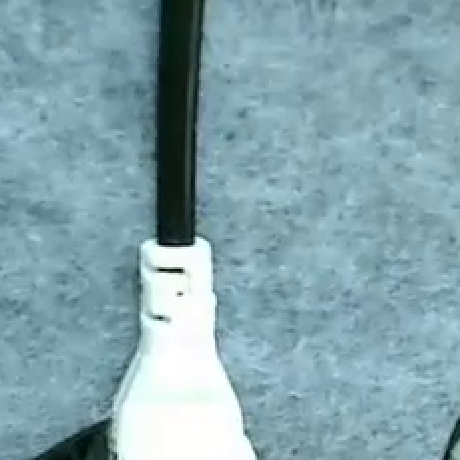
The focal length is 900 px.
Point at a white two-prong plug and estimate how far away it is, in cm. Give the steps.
Pixel: (183, 412)
Edge pixels: (115, 399), (235, 394)
Apparent size = sqrt((235 - 115)^2 + (399 - 394)^2) = 120 px
Physical size ≈ 1.8 cm
Depth = focal length * physical size / apparent size = 900 * 1.8 / 120 = 13.5 cm
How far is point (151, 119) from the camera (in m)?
0.118
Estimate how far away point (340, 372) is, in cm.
14.2
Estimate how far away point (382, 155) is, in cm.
12.4
